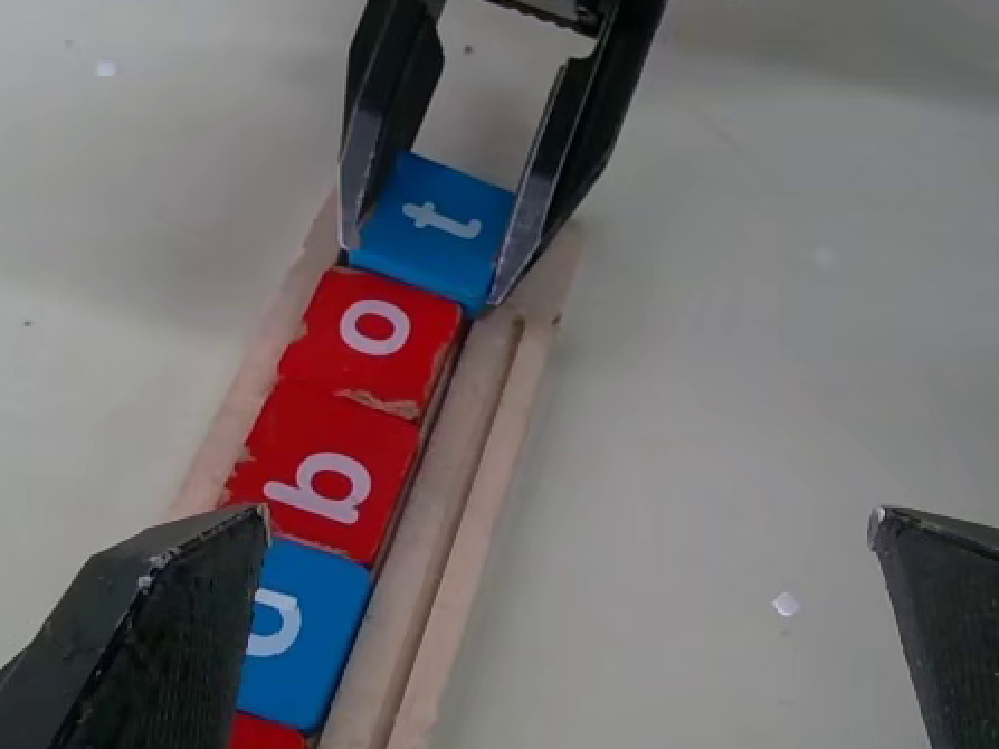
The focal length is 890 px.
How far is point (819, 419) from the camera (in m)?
0.193
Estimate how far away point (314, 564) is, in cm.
15.9
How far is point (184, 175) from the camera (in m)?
0.198
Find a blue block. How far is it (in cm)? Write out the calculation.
Position in the image: (434, 229)
Edge pixels: (378, 206), (495, 255)
Apparent span = sqrt((495 - 378)^2 + (255 - 206)^2) = 127 px
Real span: about 2.8 cm
Distance from the camera = focal length * real span / apparent span = 890 * 2.8 / 127 = 19.6 cm
